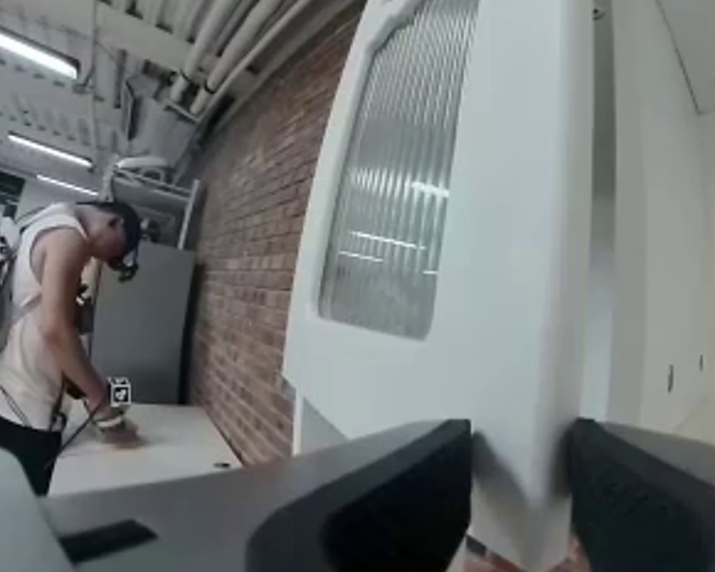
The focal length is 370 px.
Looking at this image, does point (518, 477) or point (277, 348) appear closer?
point (518, 477)

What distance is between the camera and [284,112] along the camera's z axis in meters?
1.674

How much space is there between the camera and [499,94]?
0.119 metres

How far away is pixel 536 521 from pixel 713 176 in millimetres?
373

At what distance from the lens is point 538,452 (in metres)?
0.098

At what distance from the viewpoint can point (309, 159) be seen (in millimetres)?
1286

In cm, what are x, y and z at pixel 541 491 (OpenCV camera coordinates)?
(5.0, 6.4, 9.7)

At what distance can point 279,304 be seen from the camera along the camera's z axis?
4.147 ft

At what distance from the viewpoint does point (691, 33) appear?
0.568ft

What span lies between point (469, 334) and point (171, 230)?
10.820 ft

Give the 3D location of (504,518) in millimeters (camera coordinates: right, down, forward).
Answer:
(41, 77, 106)

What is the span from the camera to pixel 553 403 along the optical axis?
9.7 cm

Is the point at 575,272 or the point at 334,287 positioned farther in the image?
the point at 334,287

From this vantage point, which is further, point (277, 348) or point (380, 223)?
point (277, 348)

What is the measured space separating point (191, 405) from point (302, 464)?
240.5 cm

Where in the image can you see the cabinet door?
(459, 186)

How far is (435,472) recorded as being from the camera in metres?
0.093

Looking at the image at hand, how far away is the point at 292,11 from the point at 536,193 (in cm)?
183.3
